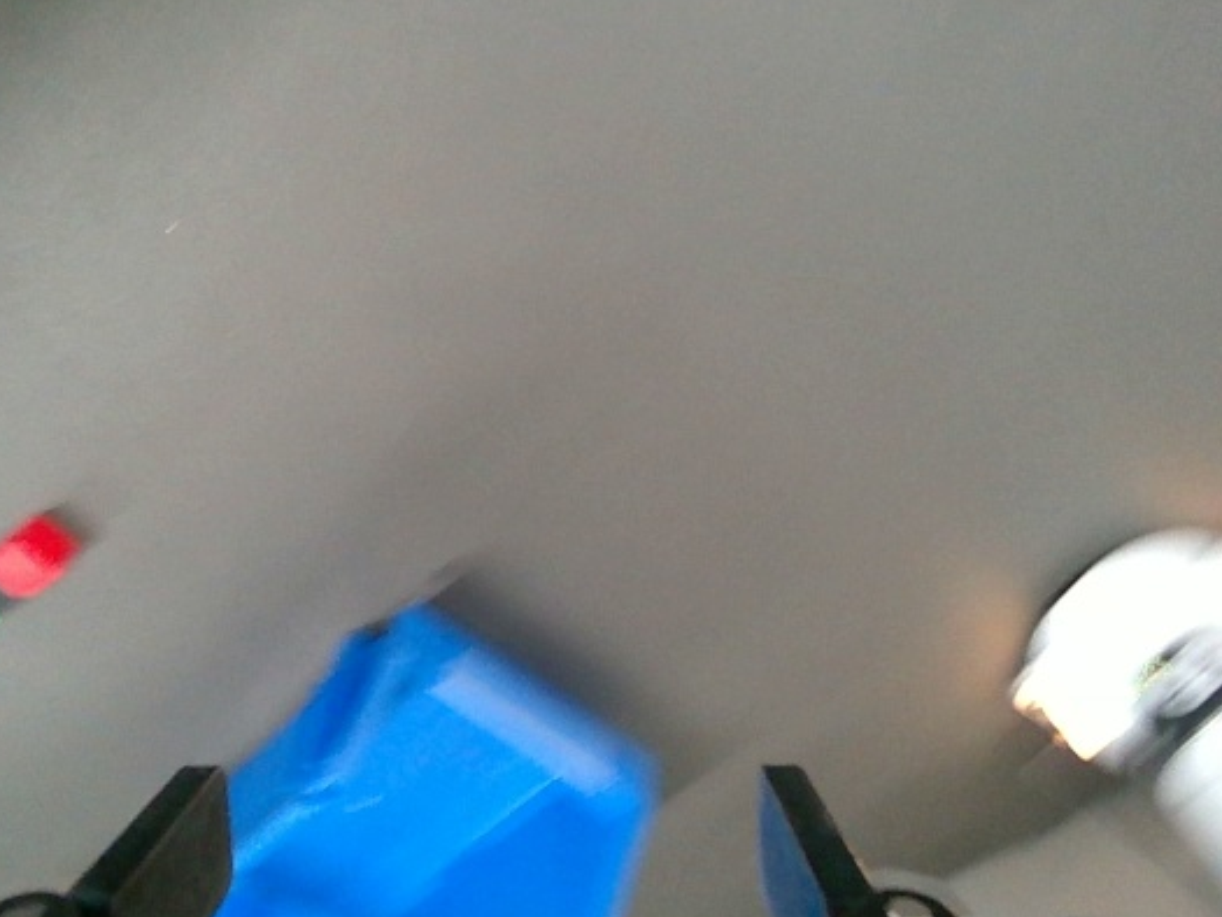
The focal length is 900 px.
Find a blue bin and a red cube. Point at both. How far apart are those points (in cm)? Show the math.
Blue bin: pixel (443, 820), depth ~ 74.9 cm
Red cube: pixel (29, 559), depth ~ 58.5 cm
Difference in the image plane ~ 34.4 cm
Depth difference = 74.9 - 58.5 = 16.4 cm
Straight-line distance = sqrt(difference in the image plane**2 + depth difference**2) = sqrt(34.4**2 + 16.4**2) = 38.1 cm
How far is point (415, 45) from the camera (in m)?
0.481
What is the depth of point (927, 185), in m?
0.535
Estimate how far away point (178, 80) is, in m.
0.480
